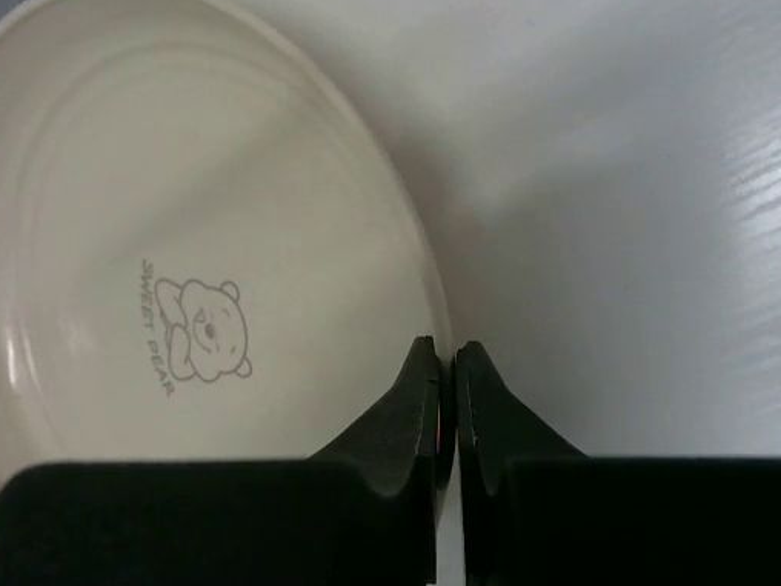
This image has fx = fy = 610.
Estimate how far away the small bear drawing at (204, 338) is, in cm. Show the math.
Actual size ≈ 3.2 cm
Edge pixels: (195, 280), (212, 380)
Size in pixels = √((212 - 195)² + (380 - 280)²) = 101 px
Distance from the camera = focal length × actual size / size in pixels = 610 × 3.2 / 101 = 19.3 cm
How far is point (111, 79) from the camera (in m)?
0.177
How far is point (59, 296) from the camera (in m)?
0.206
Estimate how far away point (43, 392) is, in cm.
21.4
